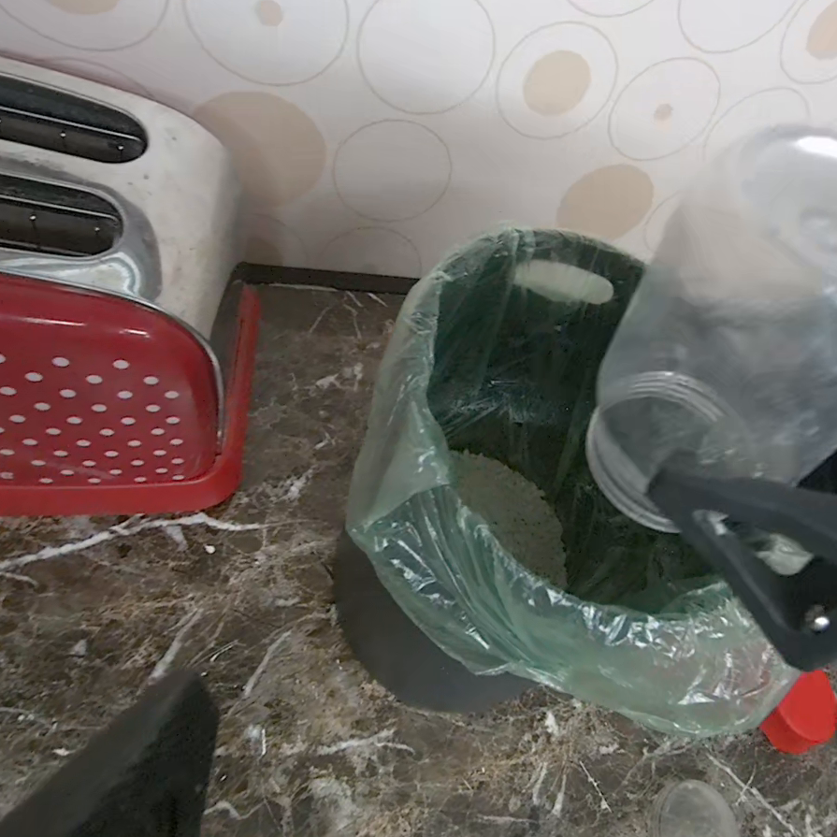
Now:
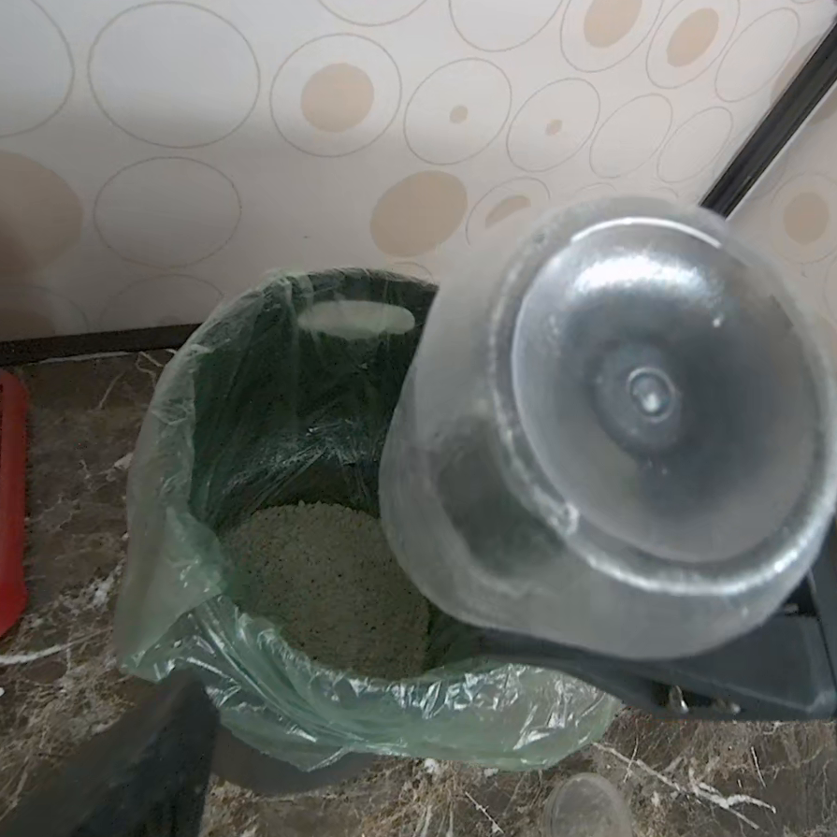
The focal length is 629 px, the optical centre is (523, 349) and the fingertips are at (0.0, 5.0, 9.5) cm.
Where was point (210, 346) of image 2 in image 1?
[451, 276]
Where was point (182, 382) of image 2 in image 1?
[430, 301]
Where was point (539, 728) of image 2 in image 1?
[704, 692]
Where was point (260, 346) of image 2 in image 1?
[481, 288]
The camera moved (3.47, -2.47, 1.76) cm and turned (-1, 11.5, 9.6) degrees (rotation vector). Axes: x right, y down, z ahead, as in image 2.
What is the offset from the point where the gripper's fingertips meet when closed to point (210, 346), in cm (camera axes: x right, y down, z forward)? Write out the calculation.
Same point in image 1: (451, 276)
Lens distortion: small
Without the rotation = (451, 276) rotated by (1, -11.5, -9.6) degrees = (306, 286)
Disparity in x = 306 - 210 = 96 px
Pixels from centre = 306 - 523 = -217 px
Depth = (focal length · move right - pixels from centre · move ahead) / disparity = (629 · 3.47 - (-217) · 1.76) / 96 = (2182.63 - (-381.92)) / 96 = 2564.55 / 96 = 26.7 cm
Right of the camera = (x - centre x) · depth / focal length = (210 - 523) · 26.7 / 629 = -13.3 cm
Down from the camera = (y - centre y) · depth / focal length = (346 - 349) · 26.7 / 629 = -0.1 cm
From the fingertips = (right, down, depth) - fingertips = (-13.3, -0.1, 26.7) - (0.0, 5.0, 9.5) = (-13.3, -5.1, 17.2) cm
Would closing now pinch that exact spot? no
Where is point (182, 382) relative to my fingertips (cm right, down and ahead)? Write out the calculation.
Same point in image 1: (430, 301)
Lens distortion: small
Without the rotation = (430, 301) rotated by (1, -11.5, -9.6) degrees = (287, 315)
Disparity in x = 287 - 182 = 105 px
Pixels from centre = 287 - 523 = -236 px
Depth = (focal length · move right - pixels from centre · move ahead) / disparity = (629 · 3.47 - (-236) · 1.76) / 105 = (2182.63 - (-415.36)) / 105 = 2597.99 / 105 = 24.7 cm
Right of the camera = (x - centre x) · depth / focal length = (182 - 523) · 24.7 / 629 = -13.4 cm
Down from the camera = (y - centre y) · depth / focal length = (382 - 349) · 24.7 / 629 = 1.3 cm
From the fingertips = (right, down, depth) - fingertips = (-13.4, 1.3, 24.7) - (0.0, 5.0, 9.5) = (-13.4, -3.7, 15.2) cm
Would closing now pinch that exact spot? no
